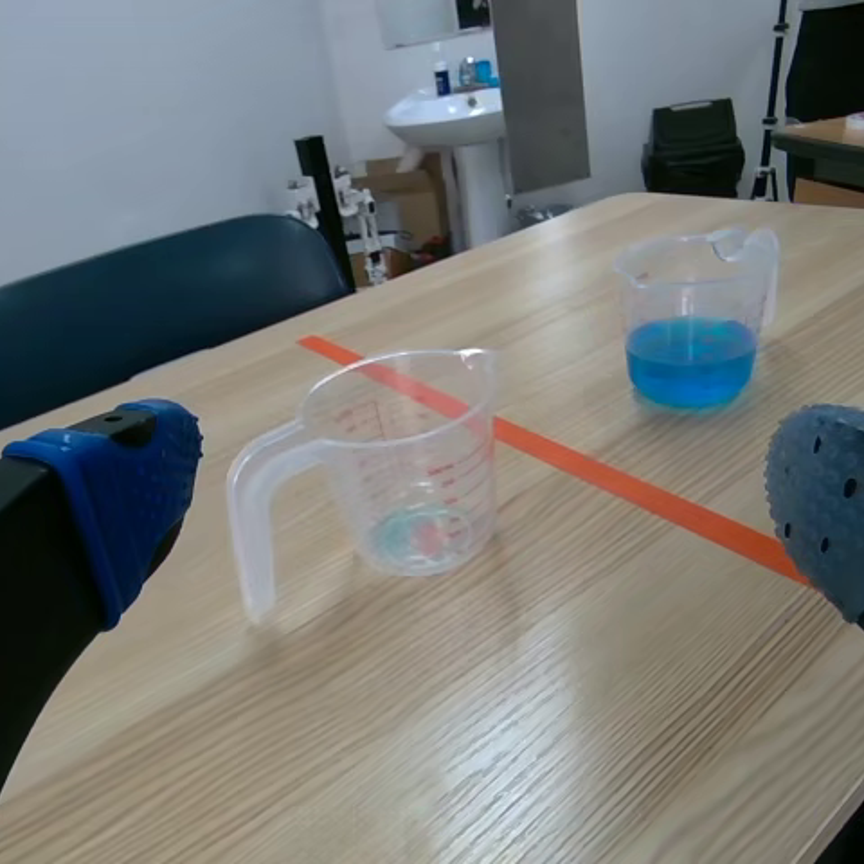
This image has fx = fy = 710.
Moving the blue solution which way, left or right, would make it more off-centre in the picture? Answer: right
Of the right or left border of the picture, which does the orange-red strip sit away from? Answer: left
